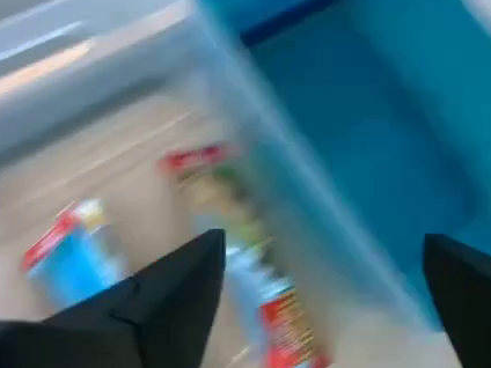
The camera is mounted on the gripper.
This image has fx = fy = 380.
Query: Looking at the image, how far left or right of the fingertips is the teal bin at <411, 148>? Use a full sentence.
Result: The left/right displacement of the teal bin at <411, 148> relative to the tool tip is 6.4 centimetres right.
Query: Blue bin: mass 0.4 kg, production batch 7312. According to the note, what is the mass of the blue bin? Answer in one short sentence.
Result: The blue bin has a mass of 0.4 kg.
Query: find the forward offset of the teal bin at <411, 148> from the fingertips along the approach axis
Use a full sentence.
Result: Ignoring sideways offset, the teal bin at <411, 148> is ahead of the fingertips along the gripper's axis by 14.3 centimetres.
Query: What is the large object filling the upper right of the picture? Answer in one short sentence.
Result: It is a blue bin.
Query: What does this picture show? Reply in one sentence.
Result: A blurry view past two black gripper fingers shows a pale bin holding colorful items that look like packages, next to a blue bin.
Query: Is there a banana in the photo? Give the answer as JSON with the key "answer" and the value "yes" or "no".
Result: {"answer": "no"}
